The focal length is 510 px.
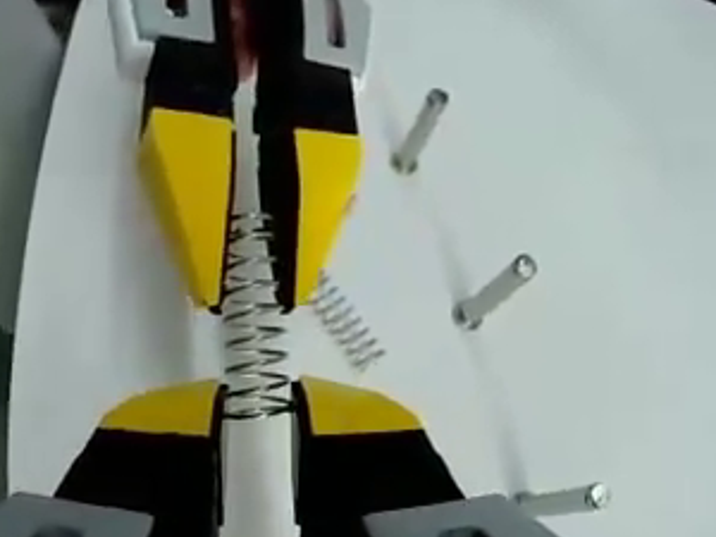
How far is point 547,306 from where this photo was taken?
281 millimetres

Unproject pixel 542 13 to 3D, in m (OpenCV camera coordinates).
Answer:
(0.210, -0.252, 0.463)

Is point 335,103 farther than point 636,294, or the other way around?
point 636,294

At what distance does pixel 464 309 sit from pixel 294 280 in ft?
0.471

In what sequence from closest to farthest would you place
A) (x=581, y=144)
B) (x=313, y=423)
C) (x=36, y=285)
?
(x=313, y=423) < (x=36, y=285) < (x=581, y=144)

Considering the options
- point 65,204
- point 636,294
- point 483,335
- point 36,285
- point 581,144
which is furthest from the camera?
point 581,144

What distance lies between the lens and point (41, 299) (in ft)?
0.654

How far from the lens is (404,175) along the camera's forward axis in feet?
0.968

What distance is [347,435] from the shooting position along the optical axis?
0.294ft

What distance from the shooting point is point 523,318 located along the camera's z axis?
27.2 cm

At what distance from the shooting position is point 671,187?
0.380 m

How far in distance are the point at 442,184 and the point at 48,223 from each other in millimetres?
222

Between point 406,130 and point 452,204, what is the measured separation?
0.059 m

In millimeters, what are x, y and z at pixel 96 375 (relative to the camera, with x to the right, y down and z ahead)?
(-108, 51, 194)

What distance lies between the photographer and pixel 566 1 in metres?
0.499

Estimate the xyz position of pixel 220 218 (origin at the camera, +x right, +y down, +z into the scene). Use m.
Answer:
(-0.033, -0.012, 0.119)

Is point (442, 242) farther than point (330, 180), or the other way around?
point (442, 242)

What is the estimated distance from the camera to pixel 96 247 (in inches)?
8.64

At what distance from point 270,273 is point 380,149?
18.4 cm

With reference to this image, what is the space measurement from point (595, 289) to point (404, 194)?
139mm

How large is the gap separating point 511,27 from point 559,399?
0.338 meters

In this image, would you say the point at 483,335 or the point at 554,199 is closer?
the point at 483,335

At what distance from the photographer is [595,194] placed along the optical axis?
1.115 feet
